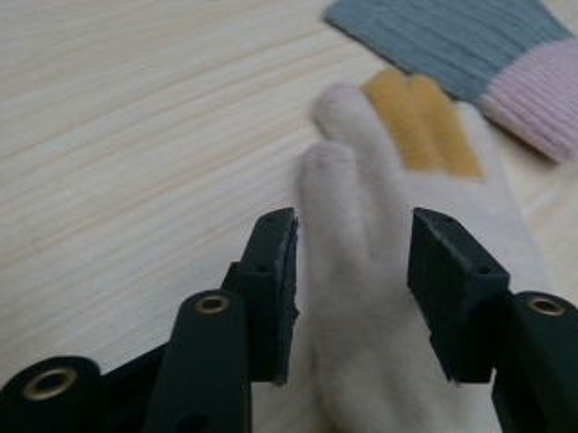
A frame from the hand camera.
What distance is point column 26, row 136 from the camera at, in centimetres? 17.0 cm.
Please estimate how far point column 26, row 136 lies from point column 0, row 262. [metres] 0.056 m.
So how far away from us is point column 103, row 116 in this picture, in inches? 6.9 in.
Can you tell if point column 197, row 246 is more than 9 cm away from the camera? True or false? True.
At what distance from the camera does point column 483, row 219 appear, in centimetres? 14.9 cm.
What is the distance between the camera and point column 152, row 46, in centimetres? 19.8 cm.
